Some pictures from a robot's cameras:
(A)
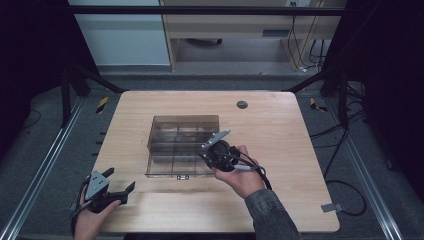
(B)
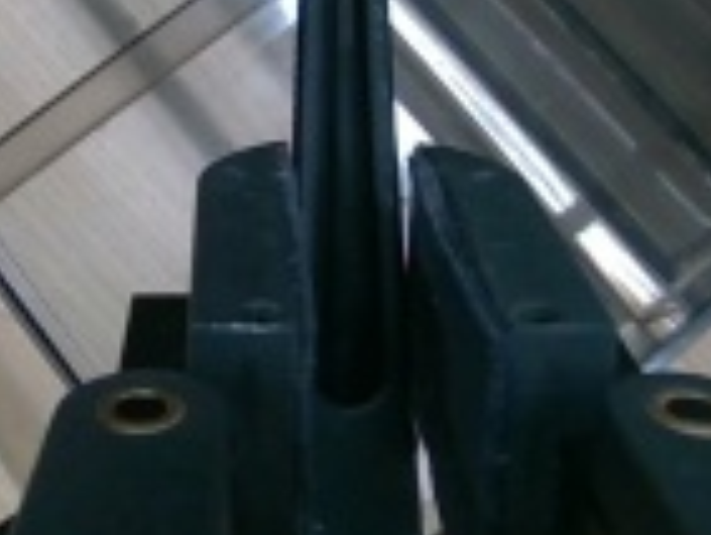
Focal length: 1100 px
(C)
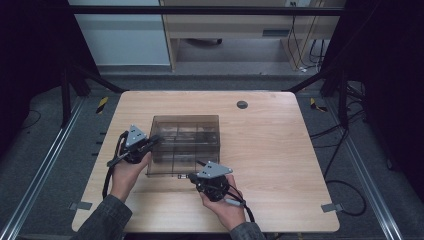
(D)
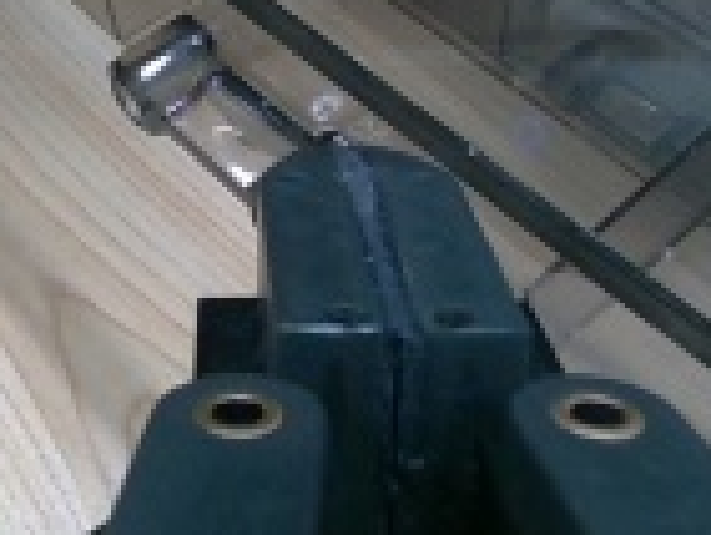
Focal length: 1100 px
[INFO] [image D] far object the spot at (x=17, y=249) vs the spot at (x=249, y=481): The spot at (x=17, y=249).
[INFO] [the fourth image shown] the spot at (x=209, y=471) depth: 7 cm.
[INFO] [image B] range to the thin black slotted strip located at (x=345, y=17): 11 cm.
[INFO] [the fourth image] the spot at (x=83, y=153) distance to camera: 22 cm.
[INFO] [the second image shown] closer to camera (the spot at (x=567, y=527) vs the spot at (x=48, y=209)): The spot at (x=567, y=527).
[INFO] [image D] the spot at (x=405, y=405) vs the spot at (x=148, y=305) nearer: The spot at (x=405, y=405).
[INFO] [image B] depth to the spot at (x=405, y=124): 23 cm.
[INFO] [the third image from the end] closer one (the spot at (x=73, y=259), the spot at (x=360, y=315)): The spot at (x=360, y=315).
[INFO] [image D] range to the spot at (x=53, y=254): 21 cm.
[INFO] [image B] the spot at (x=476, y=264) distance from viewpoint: 8 cm.
